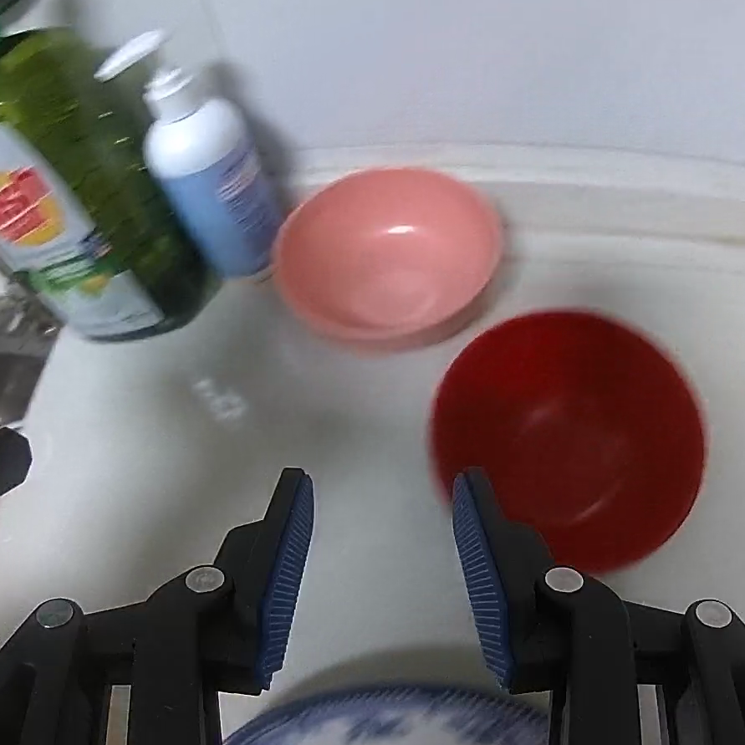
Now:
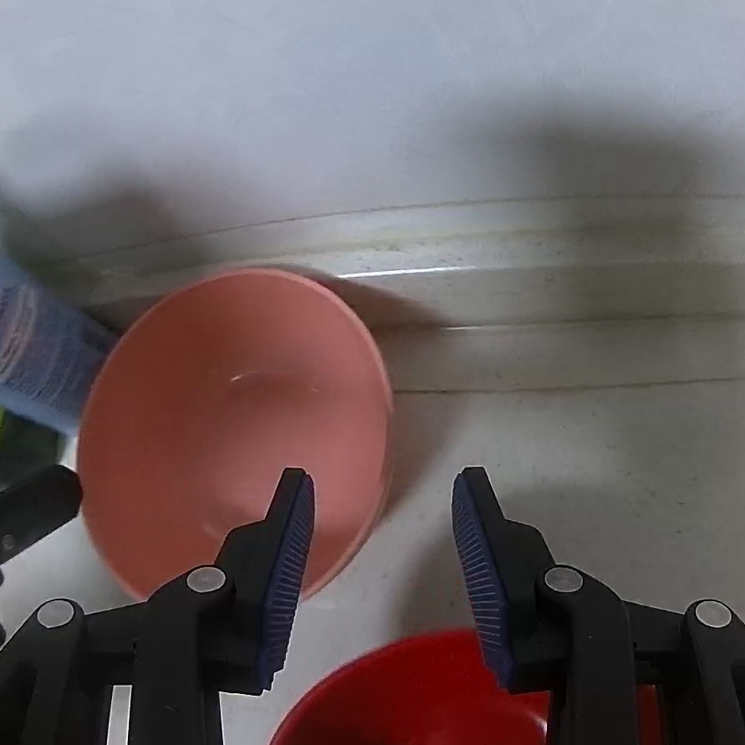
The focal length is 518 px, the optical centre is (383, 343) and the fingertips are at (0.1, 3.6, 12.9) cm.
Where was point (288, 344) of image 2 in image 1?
[427, 217]
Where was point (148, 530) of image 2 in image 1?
[319, 312]
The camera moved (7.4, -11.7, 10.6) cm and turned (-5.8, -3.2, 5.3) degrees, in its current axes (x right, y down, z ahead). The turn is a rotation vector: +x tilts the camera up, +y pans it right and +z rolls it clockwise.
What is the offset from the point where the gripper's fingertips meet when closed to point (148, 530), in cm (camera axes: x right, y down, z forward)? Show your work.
Same point in image 1: (319, 312)
Lens distortion: too large to triangulate
Estimated depth ≈ 18.4 cm
Right of the camera ≈ -9.5 cm
Down from the camera ≈ 7.6 cm
Offset = (right, down, depth) - fingertips = (-9.5, 7.6, 18.4) - (0.1, 3.6, 12.9) = (-9.6, 4.0, 5.5) cm
If I closed now, would that point be between the fingertips? no
